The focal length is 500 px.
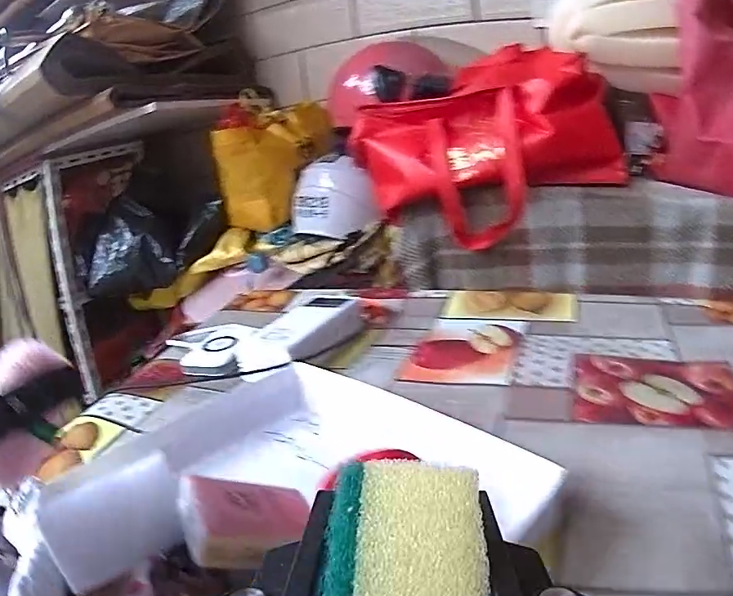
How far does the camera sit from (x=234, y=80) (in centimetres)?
106.4

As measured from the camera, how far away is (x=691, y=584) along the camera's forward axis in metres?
0.189

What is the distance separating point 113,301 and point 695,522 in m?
1.229

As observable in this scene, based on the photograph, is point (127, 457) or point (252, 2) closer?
point (127, 457)

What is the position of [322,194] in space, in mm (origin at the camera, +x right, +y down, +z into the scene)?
(-83, -194, 926)

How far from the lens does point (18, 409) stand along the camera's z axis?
0.163 metres

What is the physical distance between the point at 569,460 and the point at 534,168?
46.6cm

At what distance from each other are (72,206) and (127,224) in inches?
6.52

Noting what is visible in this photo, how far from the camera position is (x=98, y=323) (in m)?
1.091

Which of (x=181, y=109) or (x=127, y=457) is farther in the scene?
(x=181, y=109)

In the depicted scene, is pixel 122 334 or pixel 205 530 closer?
pixel 205 530

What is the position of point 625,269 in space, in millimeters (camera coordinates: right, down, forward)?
(366, -51, 654)

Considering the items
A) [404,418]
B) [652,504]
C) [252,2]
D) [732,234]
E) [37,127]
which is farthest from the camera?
[252,2]

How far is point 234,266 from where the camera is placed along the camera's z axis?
100.0cm

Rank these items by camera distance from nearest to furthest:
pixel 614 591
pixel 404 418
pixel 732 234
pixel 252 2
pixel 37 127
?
1. pixel 614 591
2. pixel 404 418
3. pixel 732 234
4. pixel 37 127
5. pixel 252 2

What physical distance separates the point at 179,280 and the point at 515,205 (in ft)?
2.368

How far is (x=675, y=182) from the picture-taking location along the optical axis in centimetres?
64.2

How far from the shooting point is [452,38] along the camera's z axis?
965mm

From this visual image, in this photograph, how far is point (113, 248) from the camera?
100.5 centimetres

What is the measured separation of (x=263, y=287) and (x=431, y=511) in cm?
83.3

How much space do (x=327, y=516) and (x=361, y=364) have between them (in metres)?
0.403

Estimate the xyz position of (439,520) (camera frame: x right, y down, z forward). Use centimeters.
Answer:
(1.3, 4.2, 8.8)

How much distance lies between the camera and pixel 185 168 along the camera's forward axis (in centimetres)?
124.1
